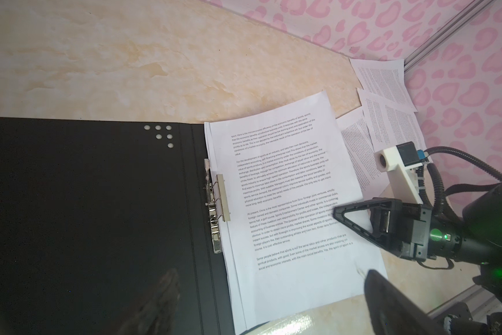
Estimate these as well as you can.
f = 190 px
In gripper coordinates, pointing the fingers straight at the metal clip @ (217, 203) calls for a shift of 7.6 cm left and 8.6 cm down.
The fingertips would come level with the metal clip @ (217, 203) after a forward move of 17.9 cm.
